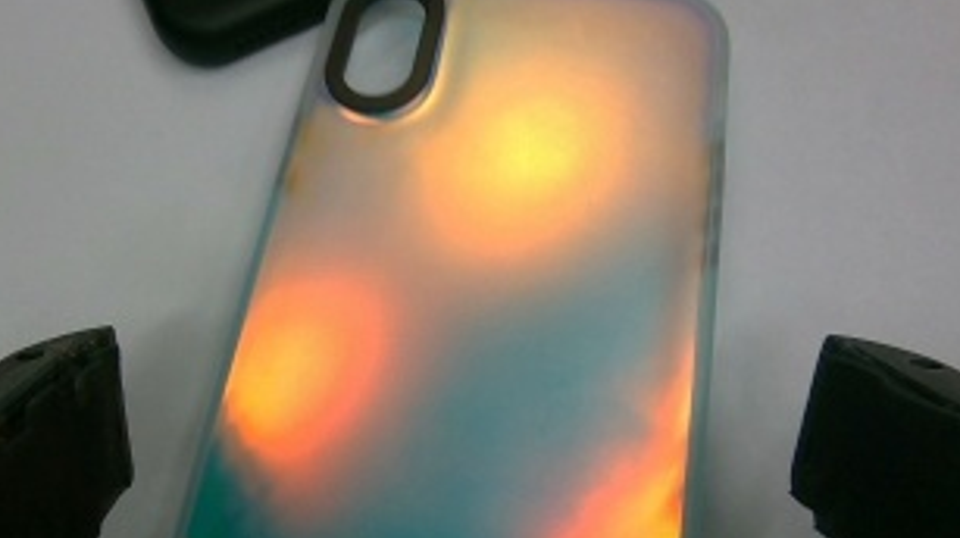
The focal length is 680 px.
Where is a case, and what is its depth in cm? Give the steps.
Position in the image: (486, 345)
Opposite edges: (234, 333), (708, 368)
Size in pixels = √((708 - 234)² + (368 - 333)²) = 475 px
Actual size ≈ 8.0 cm
Distance = focal length · actual size / size in pixels = 680 · 8.0 / 475 = 11.5 cm
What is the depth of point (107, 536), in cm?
11.2
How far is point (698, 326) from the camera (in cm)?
11.2
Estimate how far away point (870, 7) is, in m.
0.13
